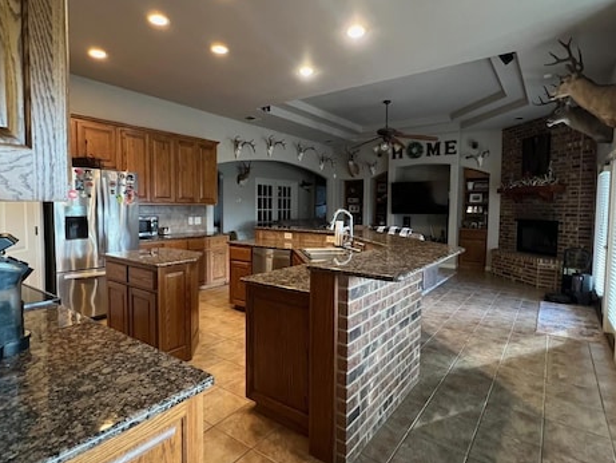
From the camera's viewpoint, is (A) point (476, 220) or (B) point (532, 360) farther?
(A) point (476, 220)

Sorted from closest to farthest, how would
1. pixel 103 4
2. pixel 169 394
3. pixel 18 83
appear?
pixel 18 83 < pixel 169 394 < pixel 103 4

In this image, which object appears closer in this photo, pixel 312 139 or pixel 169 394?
pixel 169 394

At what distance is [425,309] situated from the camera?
463 cm

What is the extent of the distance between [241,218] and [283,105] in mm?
3418

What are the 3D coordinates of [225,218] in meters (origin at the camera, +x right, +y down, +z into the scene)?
(-1.91, -0.31, 8.10)

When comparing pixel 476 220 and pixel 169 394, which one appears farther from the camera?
pixel 476 220

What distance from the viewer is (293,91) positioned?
4.69m

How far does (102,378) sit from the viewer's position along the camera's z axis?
0.92m

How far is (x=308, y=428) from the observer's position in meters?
2.05

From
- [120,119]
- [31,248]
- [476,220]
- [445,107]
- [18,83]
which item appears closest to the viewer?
[18,83]

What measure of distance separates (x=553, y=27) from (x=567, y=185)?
11.8ft

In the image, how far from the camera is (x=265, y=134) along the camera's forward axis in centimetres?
683

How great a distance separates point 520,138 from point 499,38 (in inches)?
168

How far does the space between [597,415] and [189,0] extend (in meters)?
4.04

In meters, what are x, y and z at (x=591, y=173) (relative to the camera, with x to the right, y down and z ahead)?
(4.37, -0.90, 5.35)

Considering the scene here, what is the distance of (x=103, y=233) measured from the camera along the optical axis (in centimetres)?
402

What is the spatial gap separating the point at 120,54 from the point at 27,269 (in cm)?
330

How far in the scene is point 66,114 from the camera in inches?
29.6

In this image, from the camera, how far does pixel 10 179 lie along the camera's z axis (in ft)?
2.18

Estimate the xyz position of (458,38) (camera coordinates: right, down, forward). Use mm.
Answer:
(1356, -1735, 3096)

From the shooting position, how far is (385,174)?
9005 millimetres

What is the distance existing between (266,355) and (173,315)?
1.07 metres
